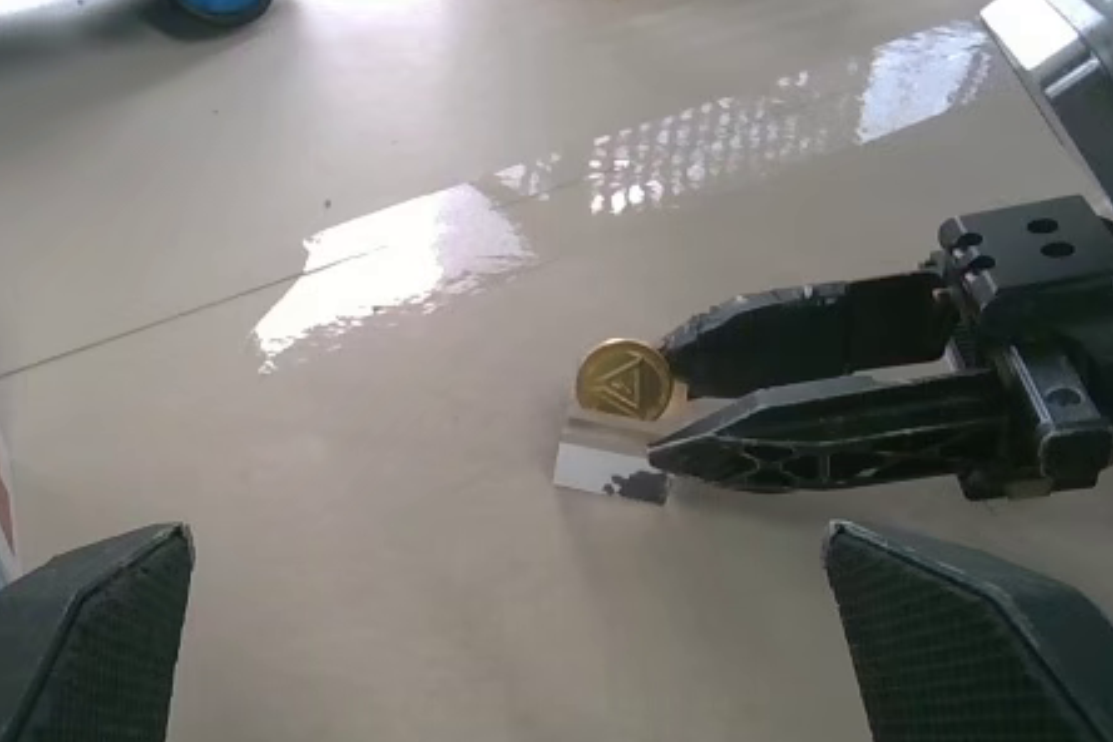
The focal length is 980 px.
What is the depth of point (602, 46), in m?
0.45
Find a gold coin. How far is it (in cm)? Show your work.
Pixel: (622, 382)
Edges: (579, 368), (672, 387)
Span in pixels = √((672 - 579)² + (387 - 368)²) = 95 px
Real span ≈ 2.6 cm
Distance from the camera = focal length · real span / span in pixels = 980 · 2.6 / 95 = 26.8 cm
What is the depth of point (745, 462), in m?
0.23
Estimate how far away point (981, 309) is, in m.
0.21
